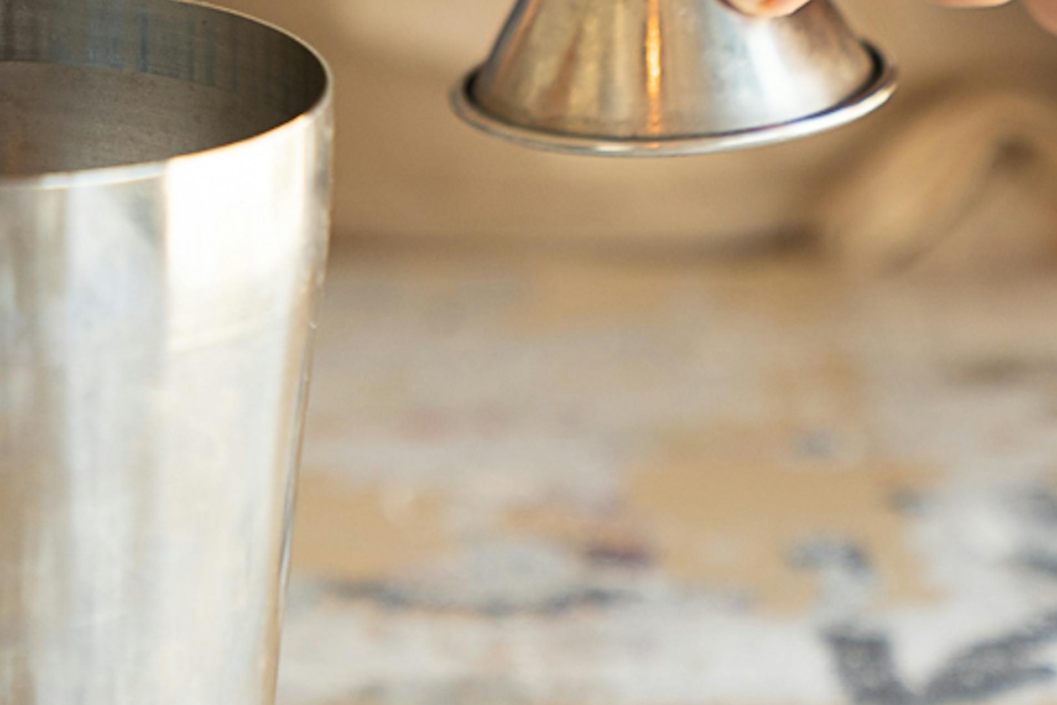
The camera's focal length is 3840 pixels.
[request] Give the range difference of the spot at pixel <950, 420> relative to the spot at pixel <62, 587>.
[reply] Estimated 24.5 cm.
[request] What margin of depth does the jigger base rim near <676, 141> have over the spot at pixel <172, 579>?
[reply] By about 7.1 cm.
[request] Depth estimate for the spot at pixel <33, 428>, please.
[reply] That's 43.7 cm.
